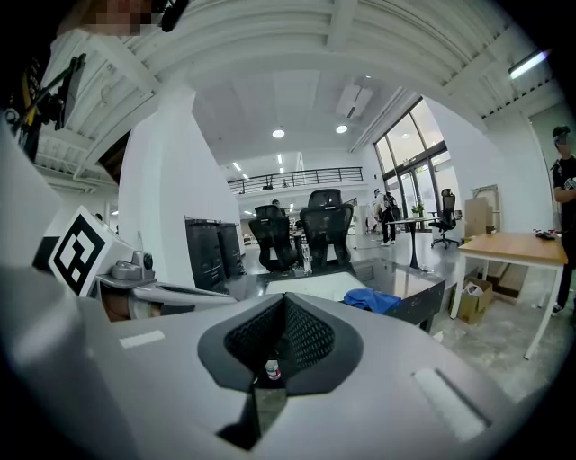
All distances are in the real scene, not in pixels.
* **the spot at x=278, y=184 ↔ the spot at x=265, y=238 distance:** 4.91 m
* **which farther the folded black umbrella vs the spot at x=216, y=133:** folded black umbrella not visible
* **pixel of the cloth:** x=373, y=301
